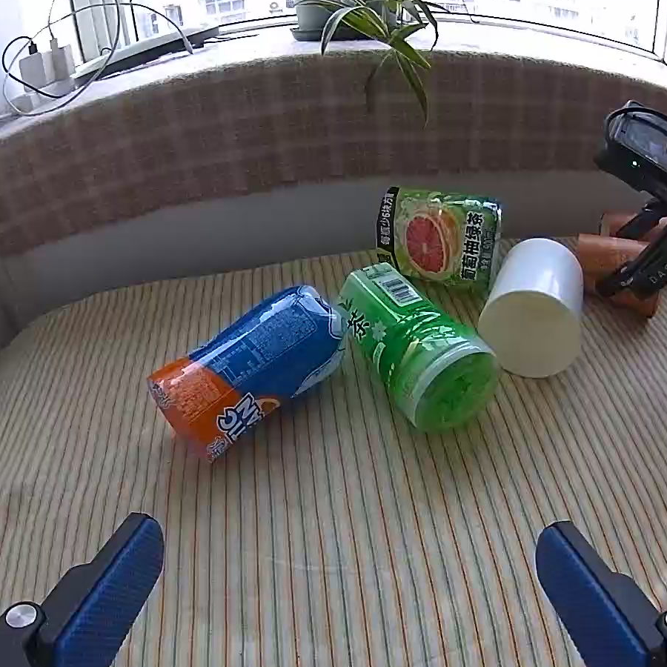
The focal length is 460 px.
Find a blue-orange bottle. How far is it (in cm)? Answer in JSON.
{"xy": [247, 370], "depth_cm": 26.2}
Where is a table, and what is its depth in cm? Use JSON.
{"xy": [343, 592], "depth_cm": 22.8}
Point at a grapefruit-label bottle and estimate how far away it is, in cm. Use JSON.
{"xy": [443, 236], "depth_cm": 33.6}
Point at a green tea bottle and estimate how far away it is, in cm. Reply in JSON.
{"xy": [417, 347], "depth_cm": 26.1}
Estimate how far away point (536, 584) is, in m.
0.222
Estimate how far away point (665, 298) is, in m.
0.383
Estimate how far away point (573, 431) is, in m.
0.287
